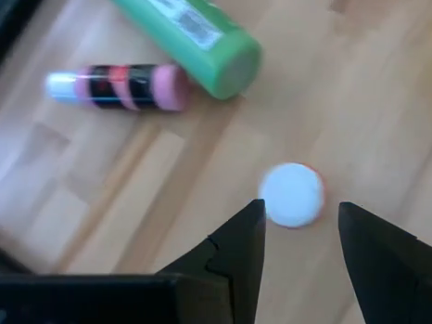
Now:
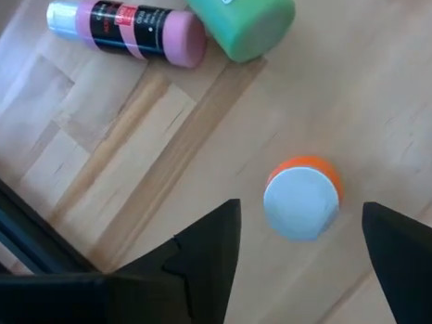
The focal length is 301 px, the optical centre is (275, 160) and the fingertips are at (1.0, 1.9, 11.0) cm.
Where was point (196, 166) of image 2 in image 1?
[193, 198]
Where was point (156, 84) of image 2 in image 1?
[148, 131]
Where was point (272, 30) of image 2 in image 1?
[245, 69]
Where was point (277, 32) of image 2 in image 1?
[250, 70]
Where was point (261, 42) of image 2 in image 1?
[238, 80]
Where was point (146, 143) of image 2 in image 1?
[143, 185]
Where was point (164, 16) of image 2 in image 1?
[153, 69]
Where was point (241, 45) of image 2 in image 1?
[221, 85]
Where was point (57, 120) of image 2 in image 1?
[56, 177]
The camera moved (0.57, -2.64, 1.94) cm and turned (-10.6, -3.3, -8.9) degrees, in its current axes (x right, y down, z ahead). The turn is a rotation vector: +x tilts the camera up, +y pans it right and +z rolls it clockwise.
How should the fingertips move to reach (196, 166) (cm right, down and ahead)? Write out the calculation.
Match in image 1: (193, 198)
Lens distortion: small
With the camera's turn undone = (193, 198) rotated by (10.6, 3.3, 8.9) degrees = (211, 131)
Shift in y = 131 − 166 = -35 px
Pixels from centre = 131 − 160 = -29 px
Depth = (focal length × move down − pixels from centre × move ahead) ÷ shift = (301 × (-2.64) − (-29) × 1.94) ÷ (-35) = (-794.64 − (-56.26)) ÷ (-35) = -738.38 ÷ (-35) = 21.1 cm
Right of the camera = (x − centre x) × depth ÷ focal length = (196 − 275) × 21.1 ÷ 301 = -5.5 cm
Down from the camera = (y − centre y) × depth ÷ focal length = (166 − 160) × 21.1 ÷ 301 = 0.4 cm
From the fingertips = (right, down, depth) − fingertips = (-5.5, 0.4, 21.1) − (1.0, 1.9, 11.0) = (-6.5, -1.5, 10.1) cm
Between the fingers? no
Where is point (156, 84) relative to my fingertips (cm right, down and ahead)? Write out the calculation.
Match in image 1: (148, 131)
Lens distortion: small
With the camera's turn undone = (148, 131) rotated by (10.6, 3.3, 8.9) degrees = (174, 56)
Shift in y = 56 − 84 = -28 px
Pixels from centre = 56 − 160 = -104 px
Depth = (focal length × move down − pixels from centre × move ahead) ÷ shift = (301 × (-2.64) − (-104) × 1.94) ÷ (-28) = (-794.64 − (-201.76)) ÷ (-28) = -592.88 ÷ (-28) = 21.2 cm
Right of the camera = (x − centre x) × depth ÷ focal length = (156 − 275) × 21.2 ÷ 301 = -8.4 cm
Down from the camera = (y − centre y) × depth ÷ focal length = (84 − 160) × 21.2 ÷ 301 = -5.4 cm
From the fingertips = (right, down, depth) − fingertips = (-8.4, -5.4, 21.2) − (1.0, 1.9, 11.0) = (-9.4, -7.3, 10.2) cm
Between the fingers? no
